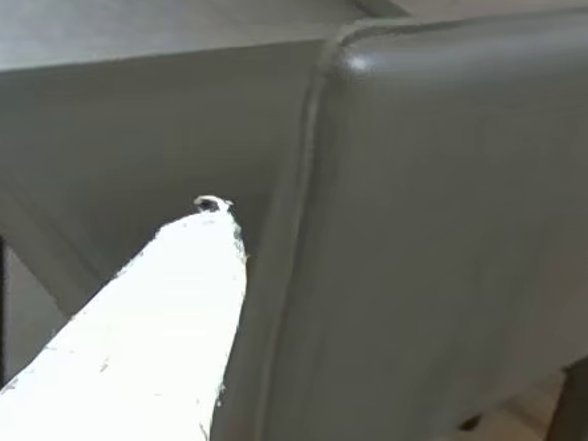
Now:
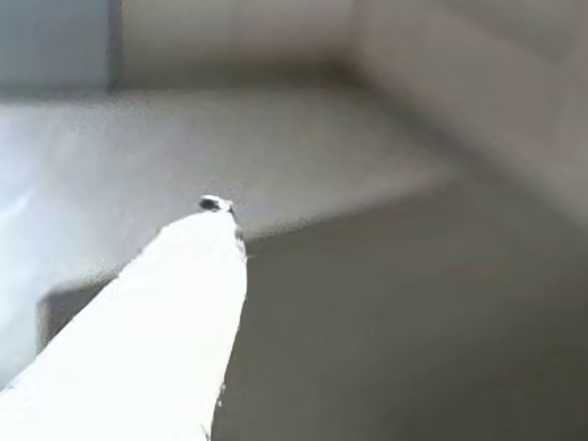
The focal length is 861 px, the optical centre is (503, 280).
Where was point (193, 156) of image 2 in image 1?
[88, 0]
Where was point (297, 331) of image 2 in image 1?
[169, 161]
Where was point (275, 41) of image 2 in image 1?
out of view
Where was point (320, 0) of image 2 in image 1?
out of view
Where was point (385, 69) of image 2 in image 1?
out of view
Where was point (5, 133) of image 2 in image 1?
out of view
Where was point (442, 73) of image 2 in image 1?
out of view
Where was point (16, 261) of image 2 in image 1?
out of view
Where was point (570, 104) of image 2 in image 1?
out of view
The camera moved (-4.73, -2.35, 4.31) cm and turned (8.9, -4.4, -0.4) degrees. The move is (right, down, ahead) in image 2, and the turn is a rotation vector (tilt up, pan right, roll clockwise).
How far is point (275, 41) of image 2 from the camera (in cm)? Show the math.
Match in image 1: out of view, so can't triangulate
Depth ≈ 252.2 cm
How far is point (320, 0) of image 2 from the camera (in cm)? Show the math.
Match in image 1: out of view, so can't triangulate
Depth ≈ 255.6 cm
